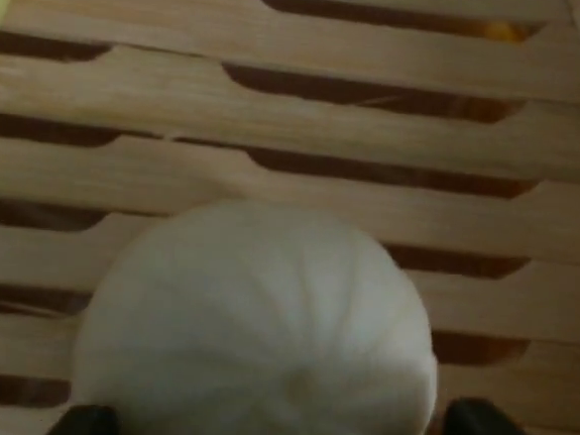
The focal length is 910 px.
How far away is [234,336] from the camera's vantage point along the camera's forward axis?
112mm

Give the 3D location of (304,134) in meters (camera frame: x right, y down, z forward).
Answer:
(0.002, -0.014, 0.160)

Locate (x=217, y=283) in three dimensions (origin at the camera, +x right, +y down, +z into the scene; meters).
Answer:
(-0.009, 0.008, 0.116)

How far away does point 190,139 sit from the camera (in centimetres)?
15.7

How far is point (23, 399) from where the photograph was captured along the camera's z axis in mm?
145

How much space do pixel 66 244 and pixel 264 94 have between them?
43 millimetres

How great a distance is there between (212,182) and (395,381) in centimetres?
5.4

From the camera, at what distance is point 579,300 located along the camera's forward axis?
6.39 inches

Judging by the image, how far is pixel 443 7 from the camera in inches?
6.58

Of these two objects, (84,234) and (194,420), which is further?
(84,234)

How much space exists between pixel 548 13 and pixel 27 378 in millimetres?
111

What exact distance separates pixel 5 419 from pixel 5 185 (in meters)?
0.038

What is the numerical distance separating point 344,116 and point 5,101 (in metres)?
0.058

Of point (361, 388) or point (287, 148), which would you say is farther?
point (287, 148)

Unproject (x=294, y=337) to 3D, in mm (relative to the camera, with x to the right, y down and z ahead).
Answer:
(0, 15, 113)

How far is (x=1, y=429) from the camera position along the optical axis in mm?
143

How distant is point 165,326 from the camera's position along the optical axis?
0.377 ft

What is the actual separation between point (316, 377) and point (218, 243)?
22 mm

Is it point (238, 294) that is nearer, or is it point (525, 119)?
point (238, 294)

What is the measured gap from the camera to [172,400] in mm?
112

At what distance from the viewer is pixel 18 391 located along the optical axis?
0.145m
